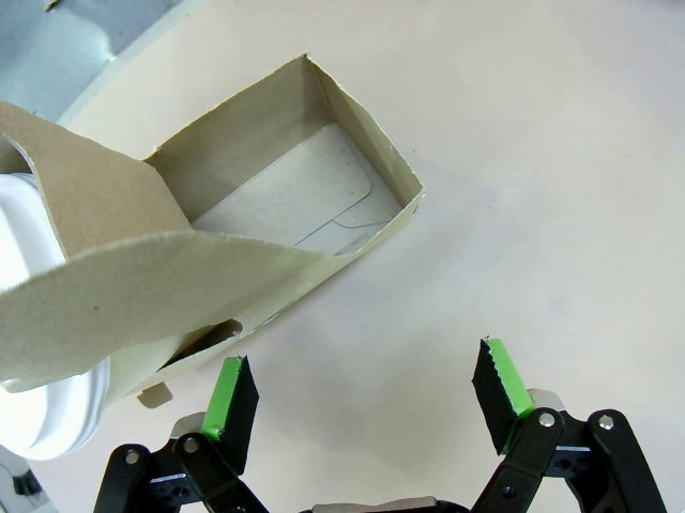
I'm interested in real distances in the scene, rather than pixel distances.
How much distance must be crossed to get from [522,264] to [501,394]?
141 millimetres

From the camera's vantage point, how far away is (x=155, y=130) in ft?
0.877

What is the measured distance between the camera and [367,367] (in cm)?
23.6

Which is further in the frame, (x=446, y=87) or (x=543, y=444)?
(x=446, y=87)

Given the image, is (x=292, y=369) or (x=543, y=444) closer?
(x=543, y=444)

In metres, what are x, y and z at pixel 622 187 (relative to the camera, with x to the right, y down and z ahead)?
(0.195, -0.052, 0.218)

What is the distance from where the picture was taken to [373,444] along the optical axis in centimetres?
23.2

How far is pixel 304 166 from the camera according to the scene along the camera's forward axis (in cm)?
24.9

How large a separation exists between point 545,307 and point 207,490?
21.8cm

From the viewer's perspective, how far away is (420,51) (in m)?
0.242

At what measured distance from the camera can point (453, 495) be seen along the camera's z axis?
0.728 feet

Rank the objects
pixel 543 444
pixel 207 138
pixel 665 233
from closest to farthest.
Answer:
pixel 543 444, pixel 207 138, pixel 665 233

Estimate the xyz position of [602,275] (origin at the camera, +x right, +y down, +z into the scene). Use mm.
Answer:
(172, 9, 217)

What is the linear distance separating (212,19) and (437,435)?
1.177ft

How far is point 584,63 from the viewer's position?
22.5 centimetres

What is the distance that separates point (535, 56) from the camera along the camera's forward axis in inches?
9.08

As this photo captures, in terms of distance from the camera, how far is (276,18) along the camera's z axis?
259mm

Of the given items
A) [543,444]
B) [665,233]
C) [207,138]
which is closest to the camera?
[543,444]

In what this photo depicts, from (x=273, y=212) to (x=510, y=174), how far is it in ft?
0.511

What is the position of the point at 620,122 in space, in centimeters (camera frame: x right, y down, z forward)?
(20.4, -10.2, 21.9)

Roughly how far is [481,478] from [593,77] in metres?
0.298

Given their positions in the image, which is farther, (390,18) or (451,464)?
(390,18)

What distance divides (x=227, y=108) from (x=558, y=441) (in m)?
0.180
